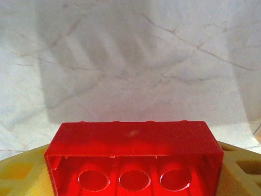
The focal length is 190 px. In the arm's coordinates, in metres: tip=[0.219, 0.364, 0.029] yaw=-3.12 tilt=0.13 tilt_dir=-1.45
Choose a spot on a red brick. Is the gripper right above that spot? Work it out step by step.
Red brick: pixel (133, 140)
Going straight down, the gripper lands at: (134, 152)
Gap right in the image ≈ -0.001 m
Gap up in the image ≈ 0.017 m
Image right, in the arm's axes = (cos(yaw), sin(yaw)) = (cos(-3.12), sin(-3.12)) = (-1.000, -0.022)
Image up, in the arm's axes = (-sin(yaw), cos(yaw)) = (0.022, -1.000)
Move = gap right * image right + gap up * image up = -0.001 * (-1.000, -0.022) + 0.017 * (0.022, -1.000) = (0.001, -0.017) m
New position = tip + move = (0.219, 0.364) + (0.001, -0.017) = (0.220, 0.347) m
Distance to move = sqrt(0.001^2 + (-0.017)^2) = 0.017 m
Lined up (within 0.02 m)? 0.017 < 0.02, so yes
